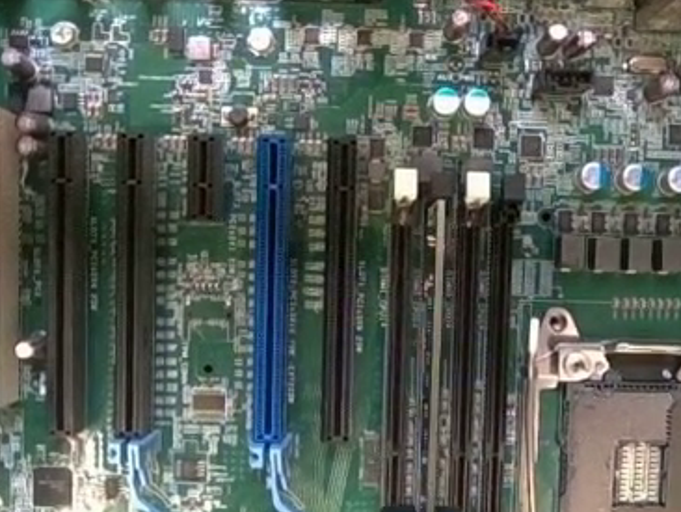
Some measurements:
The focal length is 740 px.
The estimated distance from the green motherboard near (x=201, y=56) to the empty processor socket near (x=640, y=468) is 18.6 centimetres.
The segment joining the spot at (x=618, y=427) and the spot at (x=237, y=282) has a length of 12.7 centimetres.
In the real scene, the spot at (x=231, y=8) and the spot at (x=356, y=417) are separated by 13.0 centimetres, point to point.
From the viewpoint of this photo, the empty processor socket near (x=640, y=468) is 22.3 centimetres away.
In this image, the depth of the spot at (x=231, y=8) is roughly 22.7 centimetres.
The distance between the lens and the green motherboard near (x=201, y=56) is 22.5 centimetres.
